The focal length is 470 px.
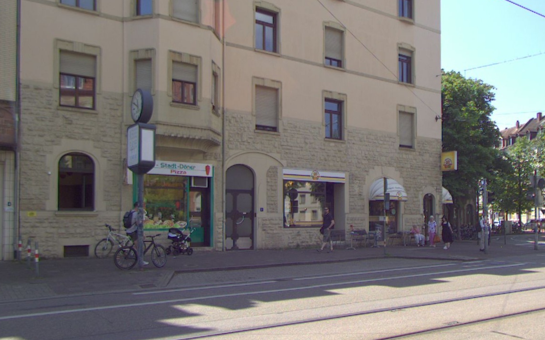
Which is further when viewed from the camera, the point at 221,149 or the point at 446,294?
the point at 221,149

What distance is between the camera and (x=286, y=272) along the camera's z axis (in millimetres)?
13823

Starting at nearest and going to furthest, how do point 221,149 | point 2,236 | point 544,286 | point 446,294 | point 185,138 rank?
point 446,294
point 544,286
point 2,236
point 185,138
point 221,149

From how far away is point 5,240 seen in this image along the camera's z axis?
15.9 m

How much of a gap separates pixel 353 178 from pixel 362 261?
24.9ft

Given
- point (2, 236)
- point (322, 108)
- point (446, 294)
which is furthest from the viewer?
point (322, 108)

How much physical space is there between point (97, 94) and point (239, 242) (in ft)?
25.9

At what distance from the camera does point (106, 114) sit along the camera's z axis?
703 inches

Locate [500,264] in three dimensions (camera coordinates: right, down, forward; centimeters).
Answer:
(756, 299, 1481)

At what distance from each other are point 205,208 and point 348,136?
27.0 ft

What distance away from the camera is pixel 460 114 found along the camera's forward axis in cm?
3359

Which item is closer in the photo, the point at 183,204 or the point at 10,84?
the point at 10,84

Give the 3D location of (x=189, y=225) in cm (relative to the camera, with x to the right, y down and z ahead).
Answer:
(-337, 223, 1938)

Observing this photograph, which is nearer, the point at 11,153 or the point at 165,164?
the point at 11,153

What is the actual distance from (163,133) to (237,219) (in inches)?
193

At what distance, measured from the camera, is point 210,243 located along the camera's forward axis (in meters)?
19.3

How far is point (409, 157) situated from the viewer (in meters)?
25.6

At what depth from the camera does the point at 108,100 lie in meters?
17.9

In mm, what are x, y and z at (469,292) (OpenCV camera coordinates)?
(3730, 2231, 8475)

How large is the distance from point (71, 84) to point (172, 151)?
4102 mm

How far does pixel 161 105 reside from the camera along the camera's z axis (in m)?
17.7

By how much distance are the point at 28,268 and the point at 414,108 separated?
2045cm

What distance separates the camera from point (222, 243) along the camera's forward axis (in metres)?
19.5
